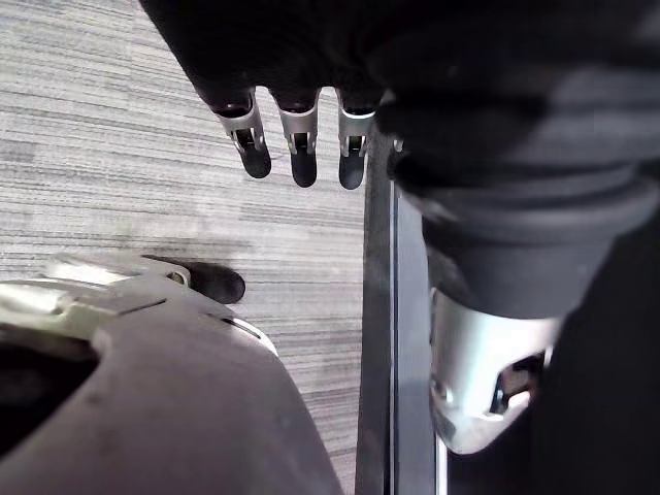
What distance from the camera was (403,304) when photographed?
53.5 cm

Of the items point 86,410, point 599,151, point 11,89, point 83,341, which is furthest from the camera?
point 11,89

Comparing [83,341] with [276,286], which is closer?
[83,341]

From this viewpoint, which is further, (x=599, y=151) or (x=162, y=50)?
(x=162, y=50)

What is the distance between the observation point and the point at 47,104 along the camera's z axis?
0.490 metres

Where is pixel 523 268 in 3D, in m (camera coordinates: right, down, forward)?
(0.040, 0.003, 0.068)

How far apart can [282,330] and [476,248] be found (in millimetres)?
564

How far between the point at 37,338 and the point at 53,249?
0.490m

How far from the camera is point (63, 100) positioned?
1.635ft

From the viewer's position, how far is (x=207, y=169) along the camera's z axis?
570mm

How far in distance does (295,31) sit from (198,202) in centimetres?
55.2

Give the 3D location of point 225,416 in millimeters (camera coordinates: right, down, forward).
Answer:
(-34, 47, 93)

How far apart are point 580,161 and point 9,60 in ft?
2.478

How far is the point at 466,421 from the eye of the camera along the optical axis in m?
0.106

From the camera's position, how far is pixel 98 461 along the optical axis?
0.206ft

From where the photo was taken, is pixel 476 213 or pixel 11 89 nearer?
pixel 476 213

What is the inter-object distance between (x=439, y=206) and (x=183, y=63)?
0.079 metres

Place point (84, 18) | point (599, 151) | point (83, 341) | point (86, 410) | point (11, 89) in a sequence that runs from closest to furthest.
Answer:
1. point (599, 151)
2. point (86, 410)
3. point (83, 341)
4. point (11, 89)
5. point (84, 18)

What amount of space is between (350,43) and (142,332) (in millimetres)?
124

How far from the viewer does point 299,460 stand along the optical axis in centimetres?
9.6

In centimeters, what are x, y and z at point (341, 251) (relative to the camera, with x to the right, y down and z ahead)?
(0.6, -1.1, 64.9)

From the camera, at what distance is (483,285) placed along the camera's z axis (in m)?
0.075

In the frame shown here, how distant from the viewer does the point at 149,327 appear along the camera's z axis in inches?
5.17
